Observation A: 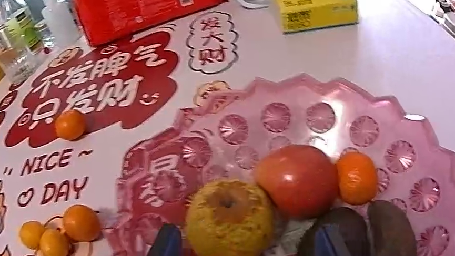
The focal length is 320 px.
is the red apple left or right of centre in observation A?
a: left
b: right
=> b
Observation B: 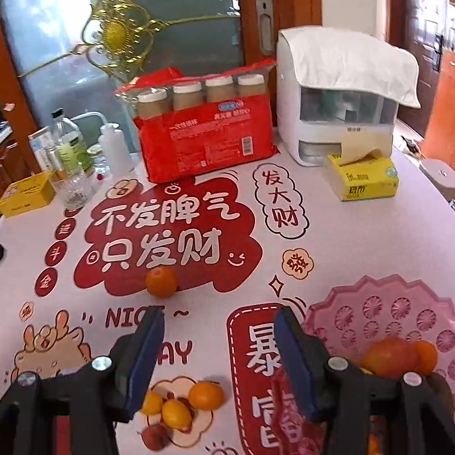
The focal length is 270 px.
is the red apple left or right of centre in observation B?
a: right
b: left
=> a
